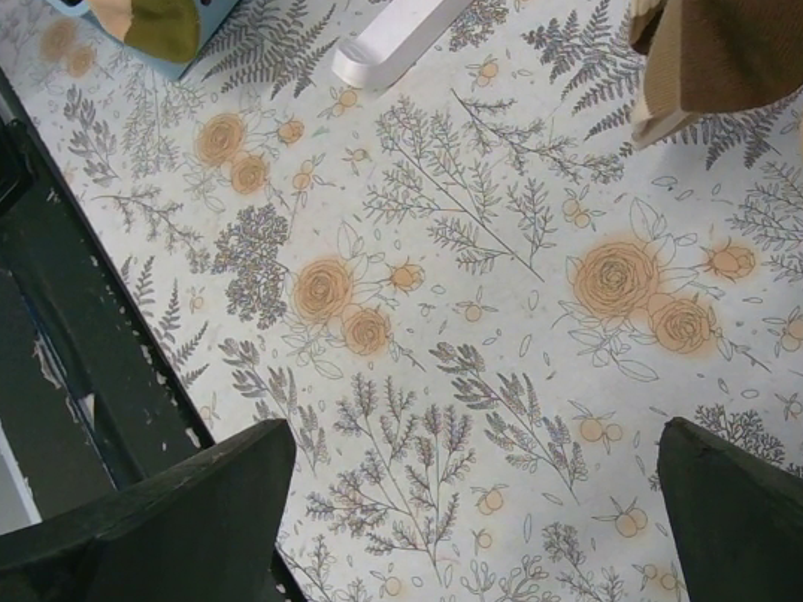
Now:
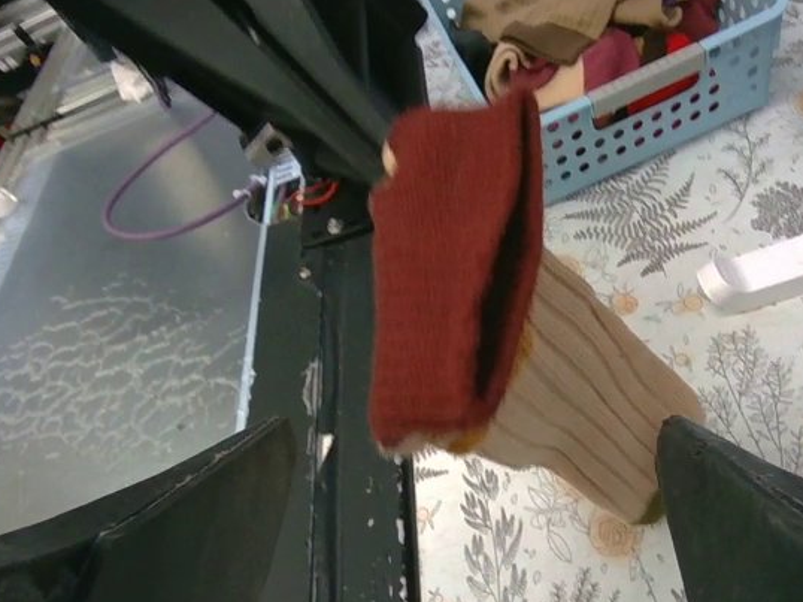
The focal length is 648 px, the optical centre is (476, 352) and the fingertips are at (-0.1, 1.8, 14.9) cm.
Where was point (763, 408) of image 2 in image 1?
[440, 160]
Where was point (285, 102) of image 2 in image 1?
out of view
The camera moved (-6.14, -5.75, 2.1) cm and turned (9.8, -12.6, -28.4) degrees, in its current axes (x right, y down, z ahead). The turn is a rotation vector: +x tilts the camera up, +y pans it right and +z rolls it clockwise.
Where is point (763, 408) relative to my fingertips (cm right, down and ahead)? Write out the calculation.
Match in image 1: (440, 160)
Lens distortion: small
Without the rotation = (440, 160) rotated by (-9.8, 12.6, 28.4) degrees = (646, 309)
Parallax in x = 646 - 763 = -117 px
Pixels from centre = 646 - 476 = 170 px
Depth = (focal length * move right - pixels from centre * move ahead) / parallax = (648 * (-6.14) - 170 * 2.1) / (-117) = (-3978.72 - 357) / (-117) = -4335.72 / (-117) = 37.1 cm
Right of the camera: about 16.6 cm
Down from the camera: about 3.2 cm
Offset = (right, down, depth) - fingertips = (16.6, 3.2, 37.1) - (-0.1, 1.8, 14.9) = (16.7, 1.4, 22.2) cm
Between the fingers? no
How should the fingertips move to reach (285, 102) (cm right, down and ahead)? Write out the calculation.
Match in image 1: out of view, so can't triangulate
Depth by eye: about 16.3 cm
Right of the camera = (x - centre x) * depth / focal length = (285 - 476) * 16.3 / 648 = -4.8 cm
Down from the camera = (y - centre y) * depth / focal length = (102 - 352) * 16.3 / 648 = -6.3 cm
Offset = (right, down, depth) - fingertips = (-4.8, -6.3, 16.3) - (-0.1, 1.8, 14.9) = (-4.7, -8.1, 1.4) cm
Between the fingers? no
